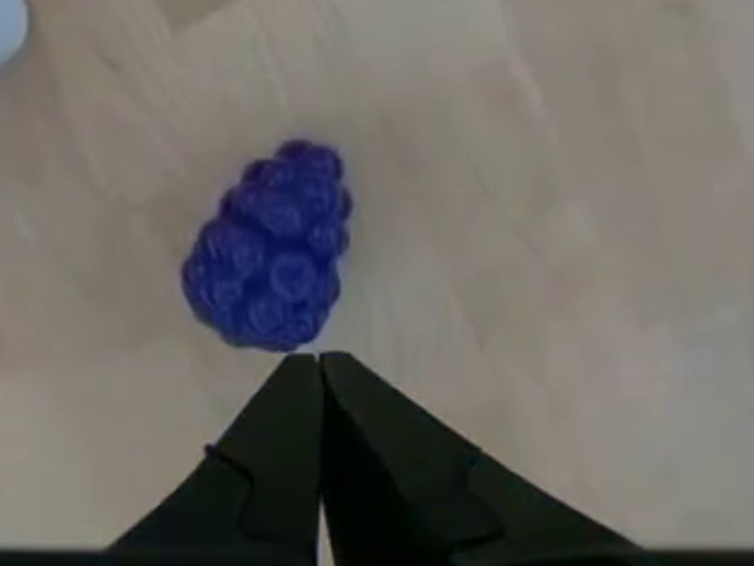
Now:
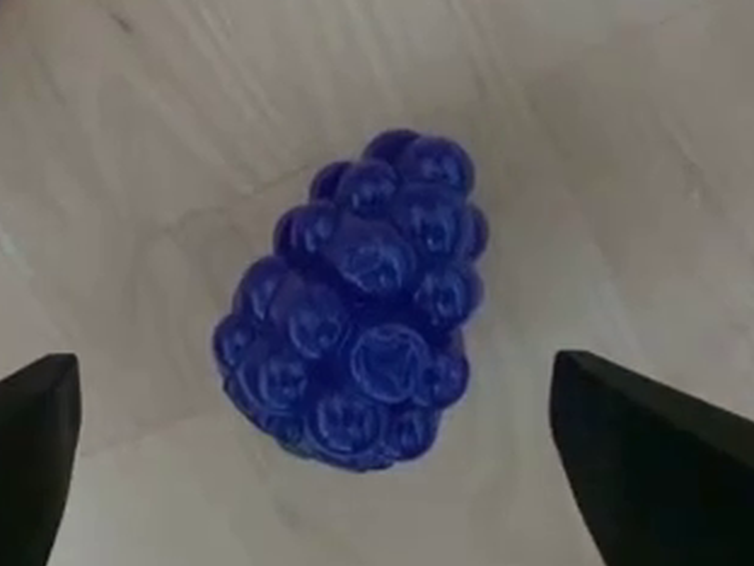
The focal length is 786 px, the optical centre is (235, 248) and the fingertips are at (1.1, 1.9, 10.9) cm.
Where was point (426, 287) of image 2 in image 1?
[315, 234]
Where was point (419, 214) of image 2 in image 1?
[310, 190]
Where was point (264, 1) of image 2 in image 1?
[209, 54]
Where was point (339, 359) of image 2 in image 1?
[263, 276]
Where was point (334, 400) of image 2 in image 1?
[260, 302]
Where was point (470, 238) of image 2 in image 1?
[340, 205]
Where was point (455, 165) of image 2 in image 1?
[332, 162]
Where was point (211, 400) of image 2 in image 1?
[168, 328]
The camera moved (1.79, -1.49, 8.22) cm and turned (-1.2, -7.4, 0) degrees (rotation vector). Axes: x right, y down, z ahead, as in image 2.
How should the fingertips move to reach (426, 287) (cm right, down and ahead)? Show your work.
In image 1: (315, 234)
Lens distortion: small
With the camera's turn undone = (315, 234) rotated by (1.2, 7.4, 0) degrees = (420, 217)
Parallax in y = 217 - 287 = -70 px
Pixels from centre = 217 - 248 = -31 px
Depth = (focal length * move down - pixels from centre * move ahead) / parallax = (786 * (-1.49) - (-31) * 8.22) / (-70) = (-1171.14 - (-254.82)) / (-70) = -916.32 / (-70) = 13.1 cm
Right of the camera = (x - centre x) * depth / focal length = (426 - 235) * 13.1 / 786 = 3.2 cm
Down from the camera = (y - centre y) * depth / focal length = (287 - 248) * 13.1 / 786 = 0.7 cm
From the fingertips = (right, down, depth) - fingertips = (3.2, 0.7, 13.1) - (1.1, 1.9, 10.9) = (2.1, -1.2, 2.2) cm
If I closed now, would that point be between the fingertips? no
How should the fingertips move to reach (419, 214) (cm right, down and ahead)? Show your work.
In image 1: (310, 190)
Lens distortion: small
With the camera's turn undone = (310, 190) rotated by (1.2, 7.4, 0) degrees = (415, 172)
Parallax in y = 172 - 214 = -42 px
Pixels from centre = 172 - 248 = -76 px
Depth = (focal length * move down - pixels from centre * move ahead) / parallax = (786 * (-1.49) - (-76) * 8.22) / (-42) = (-1171.14 - (-624.72)) / (-42) = -546.42 / (-42) = 13.0 cm
Right of the camera = (x - centre x) * depth / focal length = (419 - 235) * 13.0 / 786 = 3.0 cm
Down from the camera = (y - centre y) * depth / focal length = (214 - 248) * 13.0 / 786 = -0.6 cm
From the fingertips = (right, down, depth) - fingertips = (3.0, -0.6, 13.0) - (1.1, 1.9, 10.9) = (1.9, -2.5, 2.1) cm
If I closed now, would that point be between the fingertips? no
